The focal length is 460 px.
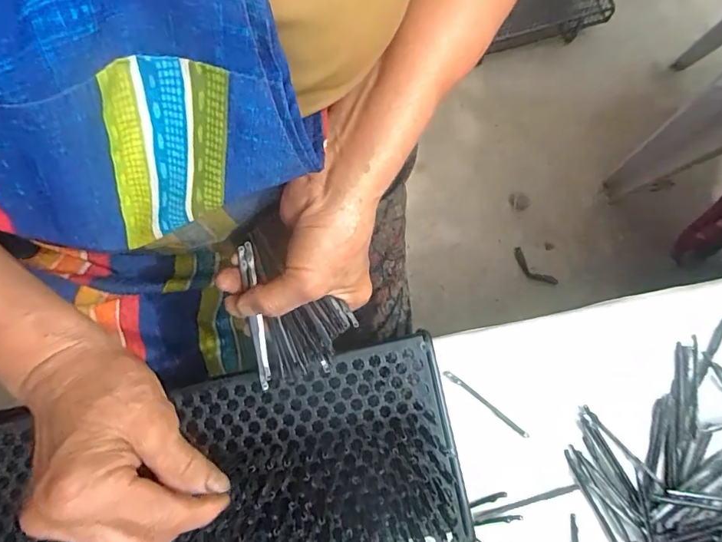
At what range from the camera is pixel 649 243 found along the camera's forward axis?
3.009 feet

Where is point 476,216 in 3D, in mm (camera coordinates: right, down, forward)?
(253, -118, 984)

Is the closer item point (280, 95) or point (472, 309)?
point (280, 95)

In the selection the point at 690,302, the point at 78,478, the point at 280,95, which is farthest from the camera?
the point at 690,302

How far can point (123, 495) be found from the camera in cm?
21.0

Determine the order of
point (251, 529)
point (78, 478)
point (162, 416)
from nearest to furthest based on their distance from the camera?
1. point (78, 478)
2. point (162, 416)
3. point (251, 529)

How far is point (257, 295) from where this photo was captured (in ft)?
0.922

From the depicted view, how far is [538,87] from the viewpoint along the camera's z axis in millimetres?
1055

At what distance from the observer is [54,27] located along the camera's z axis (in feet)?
0.466

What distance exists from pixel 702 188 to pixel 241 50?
108.4cm

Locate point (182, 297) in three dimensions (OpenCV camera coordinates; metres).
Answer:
(-0.162, 0.024, 0.419)

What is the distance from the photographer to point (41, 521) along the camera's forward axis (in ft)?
0.658

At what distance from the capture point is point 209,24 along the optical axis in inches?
6.40

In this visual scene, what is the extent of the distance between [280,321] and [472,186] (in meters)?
0.780

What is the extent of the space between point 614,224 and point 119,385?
98.6cm

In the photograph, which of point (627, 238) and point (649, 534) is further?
point (627, 238)

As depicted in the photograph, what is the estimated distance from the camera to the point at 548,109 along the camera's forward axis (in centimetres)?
103.7

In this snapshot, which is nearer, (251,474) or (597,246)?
(251,474)

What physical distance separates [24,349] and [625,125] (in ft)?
3.728

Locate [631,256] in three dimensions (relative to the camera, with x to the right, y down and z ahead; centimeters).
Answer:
(55.7, -3.1, 92.0)

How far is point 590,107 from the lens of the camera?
3.388ft

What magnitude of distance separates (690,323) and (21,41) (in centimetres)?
48.6

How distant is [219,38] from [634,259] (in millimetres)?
972
